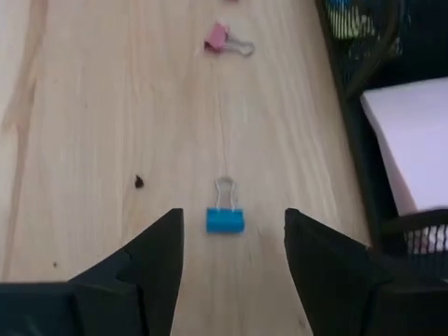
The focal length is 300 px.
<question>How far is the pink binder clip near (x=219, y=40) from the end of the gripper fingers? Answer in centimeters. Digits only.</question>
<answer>10.2</answer>
